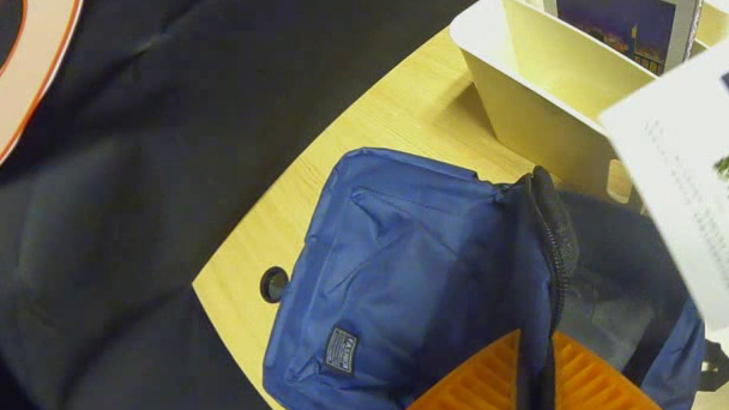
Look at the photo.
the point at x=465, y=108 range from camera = 53 cm
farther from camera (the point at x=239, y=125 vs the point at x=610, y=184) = The point at x=239, y=125
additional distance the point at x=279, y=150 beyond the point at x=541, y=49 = 23 cm
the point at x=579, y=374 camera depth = 9 cm
